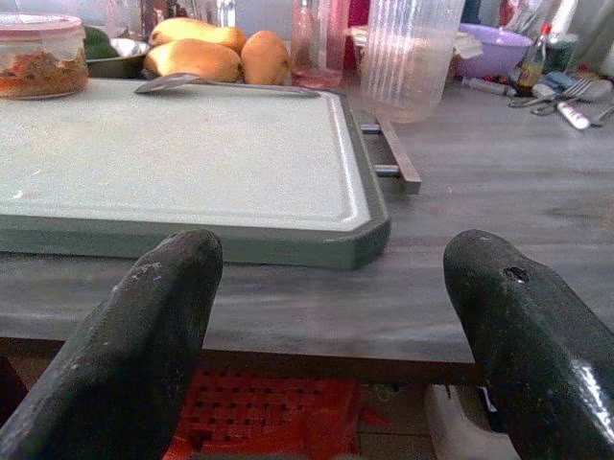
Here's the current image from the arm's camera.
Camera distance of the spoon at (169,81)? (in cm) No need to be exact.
The estimated depth of the spoon at (169,81) from the camera is 38 cm.
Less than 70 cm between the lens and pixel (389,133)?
Yes
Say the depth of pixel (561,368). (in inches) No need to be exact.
The distance from the camera to pixel (561,368) is 2 in.
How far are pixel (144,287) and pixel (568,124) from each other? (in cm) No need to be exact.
The segment joining pixel (144,287) and pixel (568,124) has a length of 52 cm.
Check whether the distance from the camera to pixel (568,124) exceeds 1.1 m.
No
